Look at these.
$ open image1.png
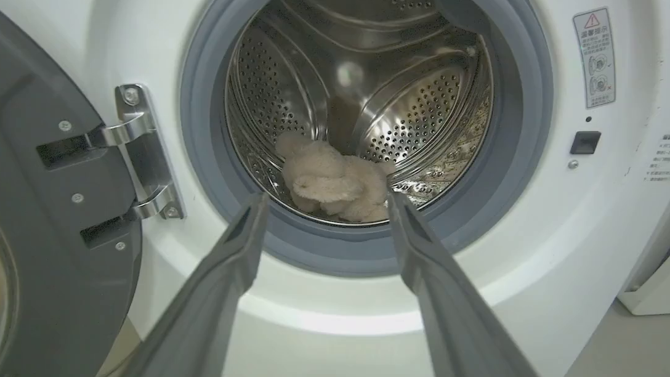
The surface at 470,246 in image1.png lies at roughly 340 mm from the camera.
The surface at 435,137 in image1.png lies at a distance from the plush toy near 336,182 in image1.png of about 285 mm.
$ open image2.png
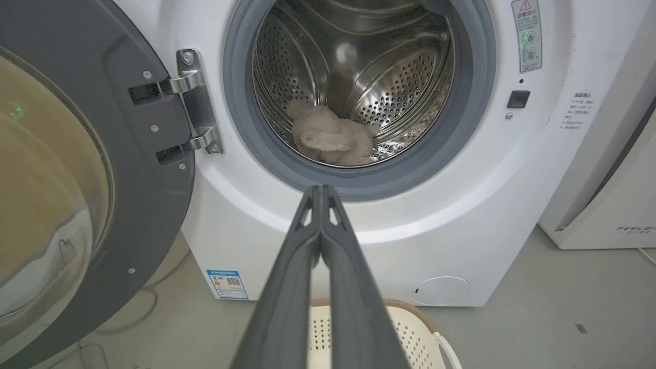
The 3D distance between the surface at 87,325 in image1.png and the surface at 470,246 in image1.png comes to 388 mm.
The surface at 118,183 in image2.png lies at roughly 273 mm from the camera.
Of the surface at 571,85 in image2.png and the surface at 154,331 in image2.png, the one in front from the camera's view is the surface at 571,85 in image2.png.
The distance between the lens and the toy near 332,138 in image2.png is 511 mm.
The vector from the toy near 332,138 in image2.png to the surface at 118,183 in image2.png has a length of 353 mm.
